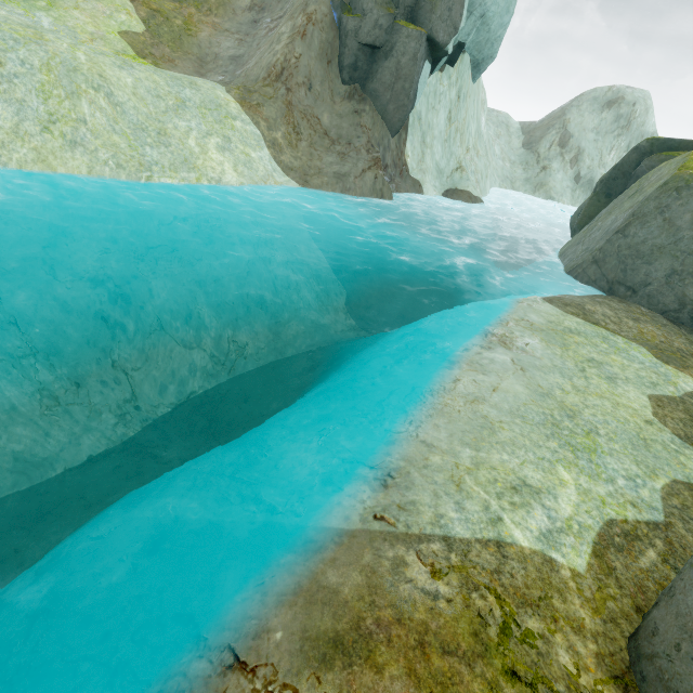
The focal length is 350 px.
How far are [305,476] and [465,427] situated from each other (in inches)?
115

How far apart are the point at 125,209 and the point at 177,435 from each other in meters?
8.59

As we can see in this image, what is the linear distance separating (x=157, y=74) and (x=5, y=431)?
16.0 m

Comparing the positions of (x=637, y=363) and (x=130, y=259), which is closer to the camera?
(x=637, y=363)

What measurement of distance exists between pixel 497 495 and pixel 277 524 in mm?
3130

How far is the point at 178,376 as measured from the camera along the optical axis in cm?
1329

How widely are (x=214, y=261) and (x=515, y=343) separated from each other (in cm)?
1139

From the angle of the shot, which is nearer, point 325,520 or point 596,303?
point 325,520

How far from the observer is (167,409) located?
12.9 m

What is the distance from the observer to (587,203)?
2139cm

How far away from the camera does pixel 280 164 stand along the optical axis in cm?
1852

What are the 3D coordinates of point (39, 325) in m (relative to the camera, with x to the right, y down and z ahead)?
(-9.10, -0.63, 10.27)

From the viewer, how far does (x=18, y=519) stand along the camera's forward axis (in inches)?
357

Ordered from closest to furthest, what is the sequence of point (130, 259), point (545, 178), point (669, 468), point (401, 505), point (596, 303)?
point (401, 505) → point (669, 468) → point (130, 259) → point (596, 303) → point (545, 178)

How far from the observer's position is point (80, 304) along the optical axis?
11.1m

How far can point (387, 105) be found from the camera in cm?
2120

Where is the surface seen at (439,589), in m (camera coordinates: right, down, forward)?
(0.99, 2.60, 3.71)

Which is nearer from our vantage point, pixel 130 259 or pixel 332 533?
pixel 332 533

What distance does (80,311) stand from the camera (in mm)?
11062

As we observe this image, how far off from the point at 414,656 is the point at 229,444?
16.7ft

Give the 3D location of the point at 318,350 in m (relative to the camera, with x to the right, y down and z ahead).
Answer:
(-1.20, 0.16, 15.02)

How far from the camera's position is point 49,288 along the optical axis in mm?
10656

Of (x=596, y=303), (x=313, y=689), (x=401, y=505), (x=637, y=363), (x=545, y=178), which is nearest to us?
(x=313, y=689)
